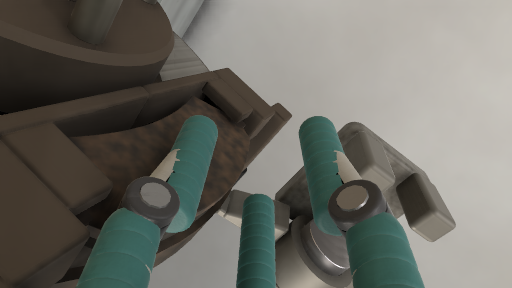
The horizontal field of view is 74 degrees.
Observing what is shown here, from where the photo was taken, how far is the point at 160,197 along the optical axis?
8.6 centimetres

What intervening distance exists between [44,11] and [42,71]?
21 mm

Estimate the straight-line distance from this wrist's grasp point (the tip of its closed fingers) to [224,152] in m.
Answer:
0.030

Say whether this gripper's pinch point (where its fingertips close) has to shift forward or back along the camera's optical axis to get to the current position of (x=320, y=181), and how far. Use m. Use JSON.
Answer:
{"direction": "back", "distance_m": 0.032}

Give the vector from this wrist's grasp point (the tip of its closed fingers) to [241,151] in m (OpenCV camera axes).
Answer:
(-0.008, -0.008, 0.034)

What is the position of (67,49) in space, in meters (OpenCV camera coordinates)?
(-0.059, -0.030, 0.108)

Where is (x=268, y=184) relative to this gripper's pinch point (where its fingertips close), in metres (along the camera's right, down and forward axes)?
(0.021, 0.057, 0.450)

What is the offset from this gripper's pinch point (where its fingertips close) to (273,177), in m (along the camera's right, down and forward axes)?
(0.029, 0.044, 0.442)

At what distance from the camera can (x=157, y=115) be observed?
6.16 inches

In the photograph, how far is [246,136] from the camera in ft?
0.582

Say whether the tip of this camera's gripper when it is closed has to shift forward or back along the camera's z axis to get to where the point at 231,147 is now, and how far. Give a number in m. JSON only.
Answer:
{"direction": "forward", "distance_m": 0.031}

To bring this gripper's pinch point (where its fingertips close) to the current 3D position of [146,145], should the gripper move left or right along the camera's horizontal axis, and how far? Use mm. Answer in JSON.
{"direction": "left", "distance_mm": 41}

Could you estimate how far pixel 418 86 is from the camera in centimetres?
45.2

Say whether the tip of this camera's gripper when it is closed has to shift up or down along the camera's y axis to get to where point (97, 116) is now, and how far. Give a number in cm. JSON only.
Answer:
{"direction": "up", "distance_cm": 2.1}

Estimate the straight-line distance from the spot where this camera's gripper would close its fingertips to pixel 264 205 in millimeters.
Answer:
20

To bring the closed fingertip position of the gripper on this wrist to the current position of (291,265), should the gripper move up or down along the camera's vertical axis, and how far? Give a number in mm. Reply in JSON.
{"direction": "down", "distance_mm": 72}

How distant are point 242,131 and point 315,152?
0.075m

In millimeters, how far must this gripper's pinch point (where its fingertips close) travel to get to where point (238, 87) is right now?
77

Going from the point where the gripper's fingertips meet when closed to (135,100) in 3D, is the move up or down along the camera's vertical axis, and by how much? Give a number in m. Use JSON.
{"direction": "up", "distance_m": 0.028}

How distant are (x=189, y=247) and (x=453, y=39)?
22.50 inches
